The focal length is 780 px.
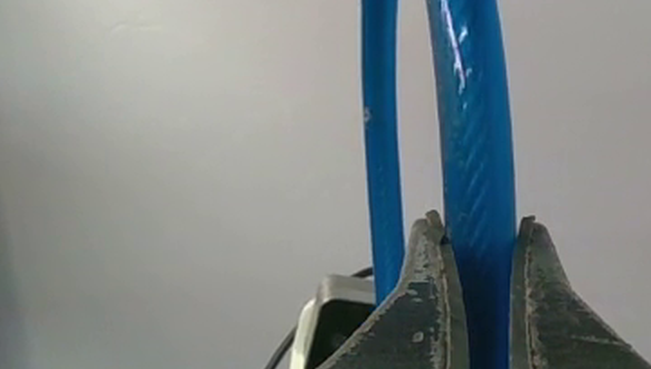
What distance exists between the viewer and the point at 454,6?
0.380ft

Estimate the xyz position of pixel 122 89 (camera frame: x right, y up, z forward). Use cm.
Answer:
(-16.9, 8.3, 72.3)

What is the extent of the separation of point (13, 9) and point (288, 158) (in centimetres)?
26.0

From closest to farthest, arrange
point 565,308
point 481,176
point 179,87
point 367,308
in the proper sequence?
point 565,308 → point 481,176 → point 367,308 → point 179,87

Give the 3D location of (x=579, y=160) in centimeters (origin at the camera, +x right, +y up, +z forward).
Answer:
(23.4, 2.2, 69.4)

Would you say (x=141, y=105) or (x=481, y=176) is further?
(x=141, y=105)

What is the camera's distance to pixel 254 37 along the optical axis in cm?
70.5

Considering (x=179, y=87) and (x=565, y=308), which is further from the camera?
(x=179, y=87)

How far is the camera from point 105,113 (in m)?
0.73

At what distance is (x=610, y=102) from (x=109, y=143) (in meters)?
0.45

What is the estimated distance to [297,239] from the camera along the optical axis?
0.72 meters

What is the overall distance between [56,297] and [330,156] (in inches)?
10.54

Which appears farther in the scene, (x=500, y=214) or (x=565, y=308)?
(x=500, y=214)

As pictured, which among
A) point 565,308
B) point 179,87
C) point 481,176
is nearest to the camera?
point 565,308

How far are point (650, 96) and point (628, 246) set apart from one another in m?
0.14

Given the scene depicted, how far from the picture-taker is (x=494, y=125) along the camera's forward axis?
0.379 feet

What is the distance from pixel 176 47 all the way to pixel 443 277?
63.2cm

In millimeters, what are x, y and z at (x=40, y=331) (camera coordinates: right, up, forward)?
(-241, -128, 760)

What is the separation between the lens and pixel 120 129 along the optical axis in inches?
28.63

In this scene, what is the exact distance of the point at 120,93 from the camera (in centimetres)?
72.3

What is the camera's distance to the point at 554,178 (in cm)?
69.8

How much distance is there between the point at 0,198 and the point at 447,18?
694 mm

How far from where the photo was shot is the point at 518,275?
0.11 metres
